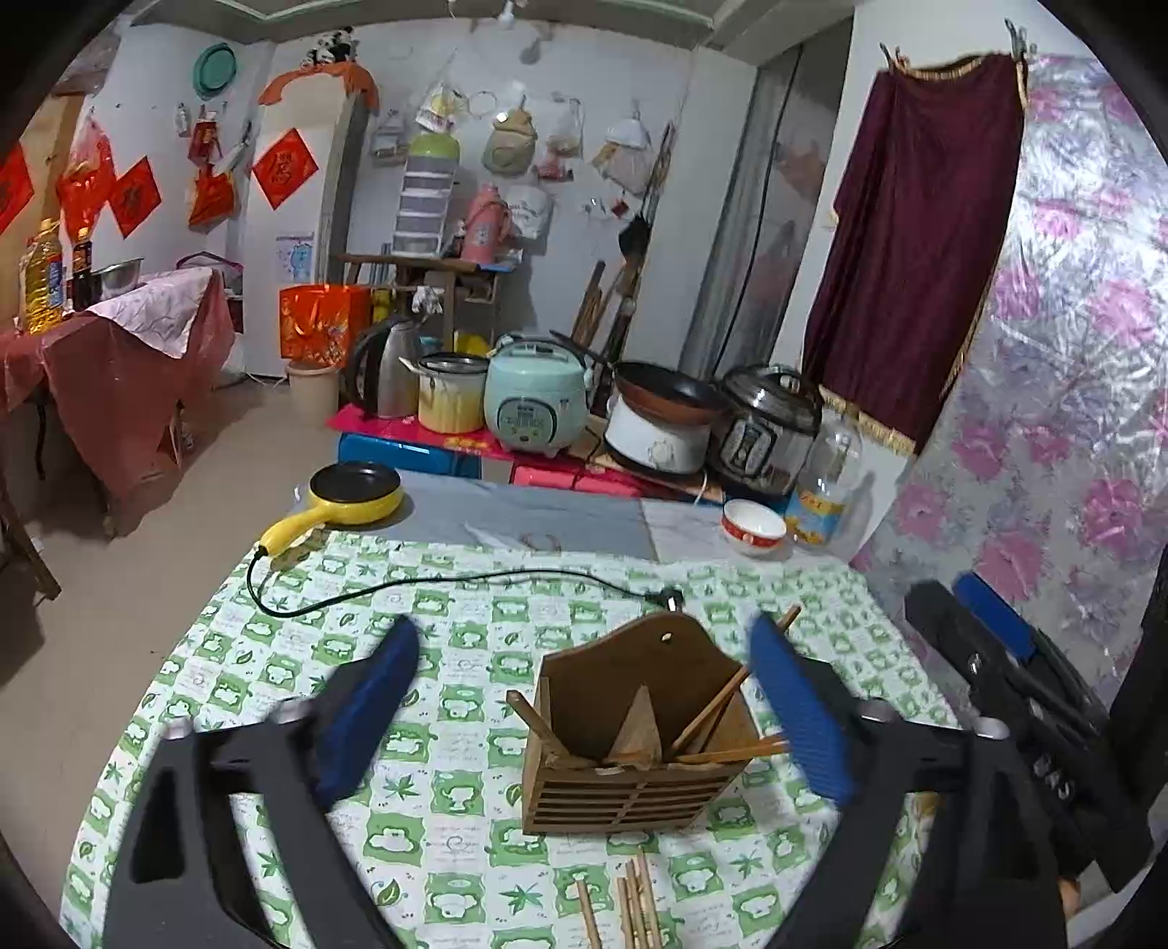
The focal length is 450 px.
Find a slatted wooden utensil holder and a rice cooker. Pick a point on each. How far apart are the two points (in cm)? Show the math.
Slatted wooden utensil holder: pixel (585, 690), depth ≈ 27.7 cm
Rice cooker: pixel (537, 383), depth ≈ 81.4 cm
Difference in the image plane ≈ 35.0 cm
Depth difference = 81.4 - 27.7 = 53.7 cm
Total distance = √(difference in the image plane² + depth difference²) = √(35.0² + 53.7²) = 64.1 cm
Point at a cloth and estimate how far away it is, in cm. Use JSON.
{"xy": [894, 334], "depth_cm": 72.5}
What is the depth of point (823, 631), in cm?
57.0
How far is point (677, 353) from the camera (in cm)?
222.0
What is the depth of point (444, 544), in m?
0.60
